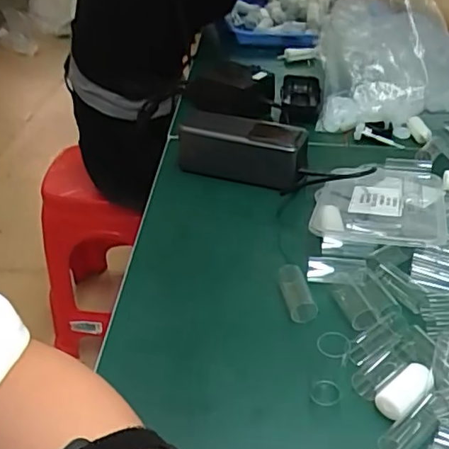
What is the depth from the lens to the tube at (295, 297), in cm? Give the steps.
Edges: (285, 264), (307, 323)
Physical size across the view ≈ 5.0 cm
Apparent size = √((307 - 285)² + (323 - 264)²) = 63 px
Focal length ≈ 540 px
Depth = focal length × physical size / apparent size = 540 × 5.0 / 63 = 42.9 cm
